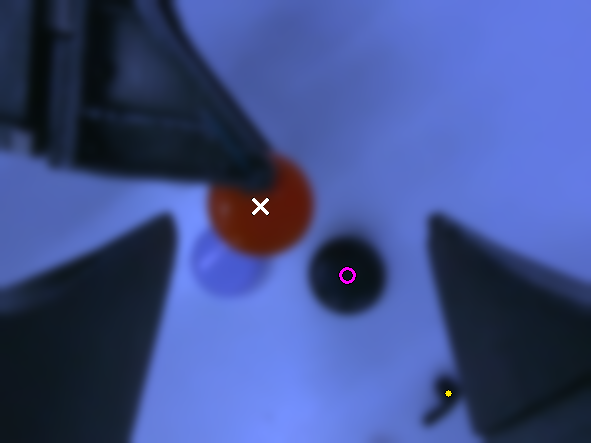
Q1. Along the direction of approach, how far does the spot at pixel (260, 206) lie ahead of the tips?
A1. 1.1 inches

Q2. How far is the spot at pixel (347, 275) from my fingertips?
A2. 5.3 inches

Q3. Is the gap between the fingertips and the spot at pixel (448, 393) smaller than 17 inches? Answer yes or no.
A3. Yes

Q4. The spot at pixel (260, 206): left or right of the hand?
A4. Left

